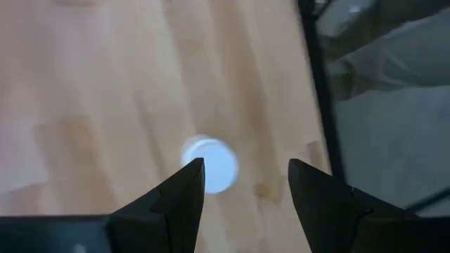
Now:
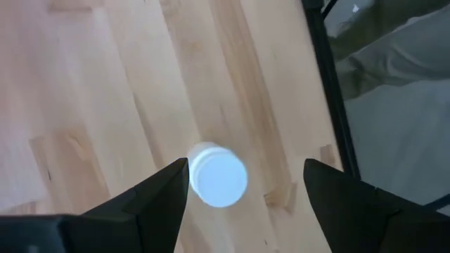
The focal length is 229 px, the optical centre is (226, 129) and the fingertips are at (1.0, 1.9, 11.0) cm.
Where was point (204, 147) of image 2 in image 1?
[198, 140]
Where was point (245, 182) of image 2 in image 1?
[236, 172]
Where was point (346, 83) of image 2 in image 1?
[337, 85]
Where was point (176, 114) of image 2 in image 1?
[173, 110]
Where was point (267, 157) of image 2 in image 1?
[257, 151]
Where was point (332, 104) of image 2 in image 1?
[323, 104]
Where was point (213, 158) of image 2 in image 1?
[206, 149]
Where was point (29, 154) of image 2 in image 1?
[31, 142]
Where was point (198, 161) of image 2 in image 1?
[192, 152]
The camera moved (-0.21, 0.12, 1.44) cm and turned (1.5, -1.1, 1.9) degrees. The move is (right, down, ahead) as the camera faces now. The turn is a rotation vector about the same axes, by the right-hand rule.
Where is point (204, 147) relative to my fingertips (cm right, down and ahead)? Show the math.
In image 1: (198, 140)
Lens distortion: small
Corrected for the turn = (198, 140) rotated by (-1.5, 1.1, -1.9) degrees = (203, 147)
Parallax in x = 203 - 204 = -1 px, too small to triangulate
Depth by eye: about 20.4 cm
Right of the camera = (x - centre x) * depth / focal length = (204 - 226) * 20.4 / 229 = -2.0 cm
Down from the camera = (y - centre y) * depth / focal length = (147 - 129) * 20.4 / 229 = 1.6 cm
From the fingertips = (right, down, depth) - fingertips = (-2.0, 1.6, 20.4) - (1.0, 1.9, 11.0) = (-3.0, -0.3, 9.4) cm
Would the fingertips close on that exact spot? no
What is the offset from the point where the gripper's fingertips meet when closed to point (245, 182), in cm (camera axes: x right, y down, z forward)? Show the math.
In image 1: (236, 172)
Lens distortion: small
Corrected for the turn = (236, 172) rotated by (-1.5, 1.1, -1.9) degrees = (242, 178)
Parallax in y = 178 - 182 = -4 px, too small to triangulate
Depth by eye: about 16.2 cm
Right of the camera = (x - centre x) * depth / focal length = (245 - 226) * 16.2 / 229 = 1.3 cm
Down from the camera = (y - centre y) * depth / focal length = (182 - 129) * 16.2 / 229 = 3.7 cm
From the fingertips = (right, down, depth) - fingertips = (1.3, 3.7, 16.2) - (1.0, 1.9, 11.0) = (0.3, 1.8, 5.2) cm
Would the fingertips close on that exact spot? no
